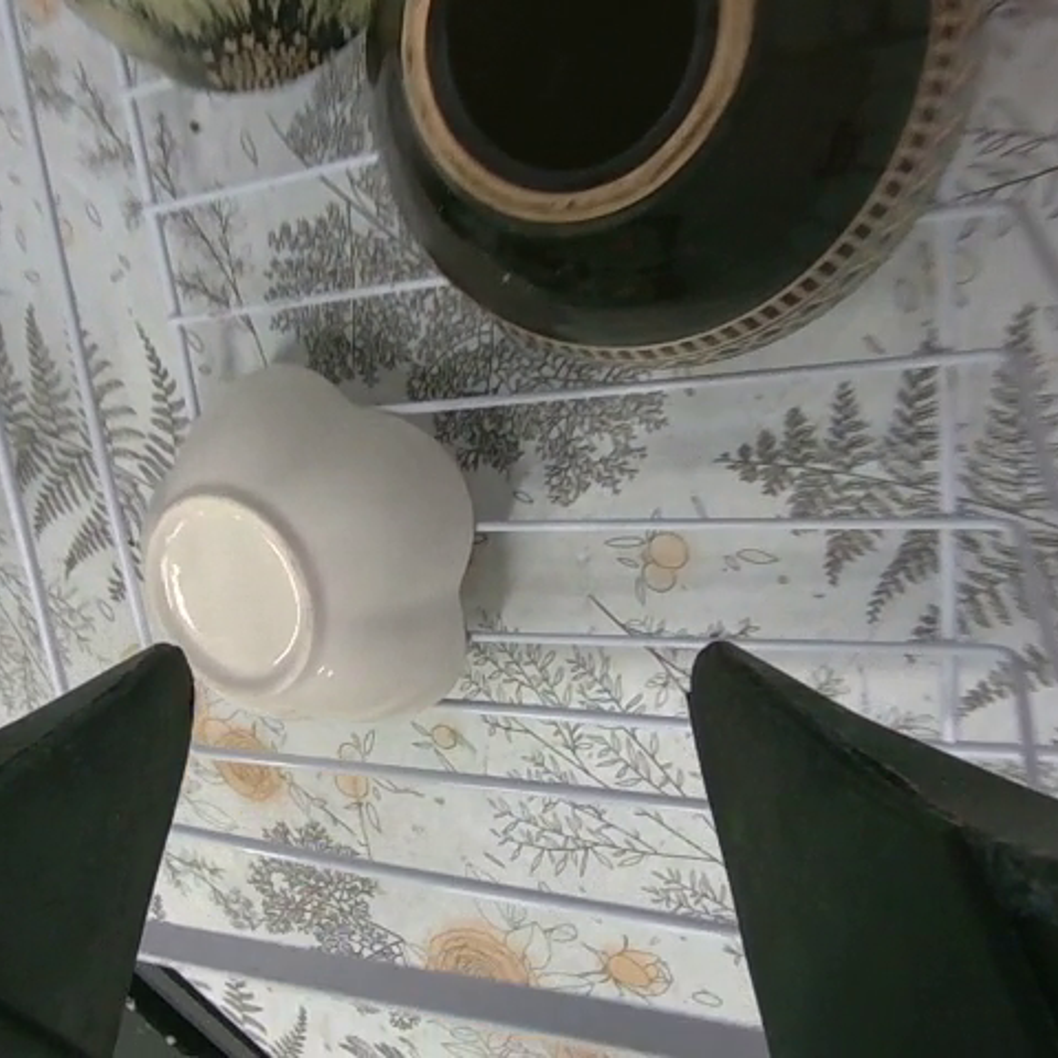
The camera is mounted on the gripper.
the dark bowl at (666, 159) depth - 13.7 cm
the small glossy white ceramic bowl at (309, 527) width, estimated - 8.0 cm
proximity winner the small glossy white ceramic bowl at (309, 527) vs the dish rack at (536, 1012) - The small glossy white ceramic bowl
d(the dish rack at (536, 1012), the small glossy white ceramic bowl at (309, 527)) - 19.1 cm
